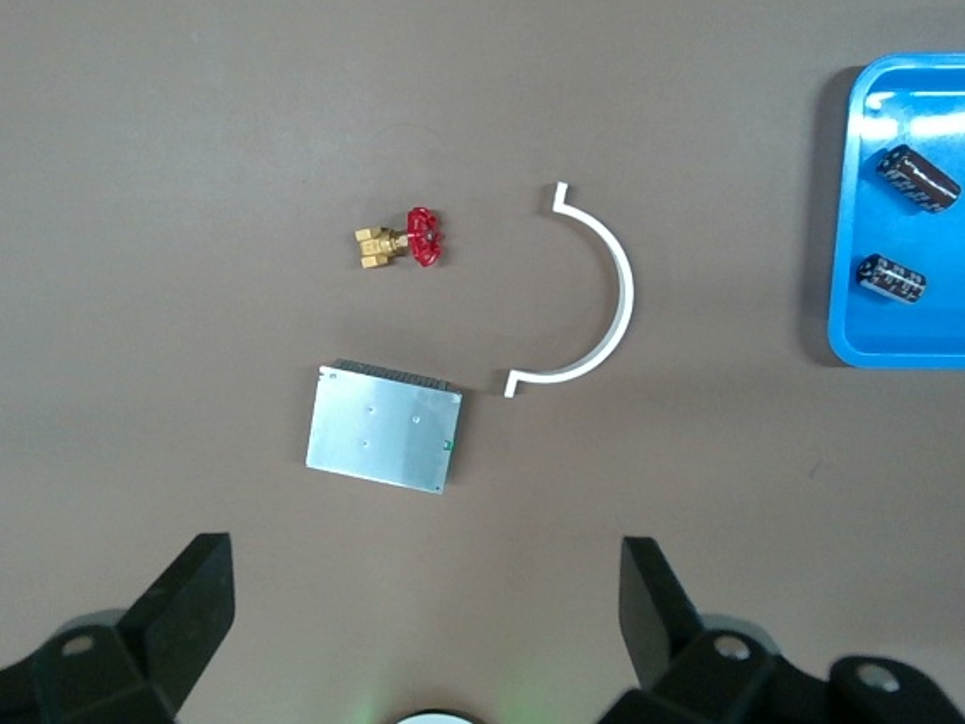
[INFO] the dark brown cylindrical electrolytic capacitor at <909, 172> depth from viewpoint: 21.7 inches.
